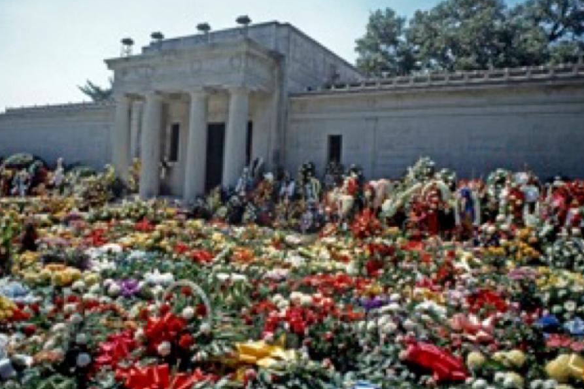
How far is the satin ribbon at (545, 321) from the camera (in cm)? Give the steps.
Edge pixels: (534, 322), (559, 322)
Real size ≈ 29.5 cm
Size in pixels = 559 - 534 = 25 px
Focal length ≈ 480 px
Distance = focal length × real size / size in pixels = 480 × 29.5 / 25 = 566.4 cm
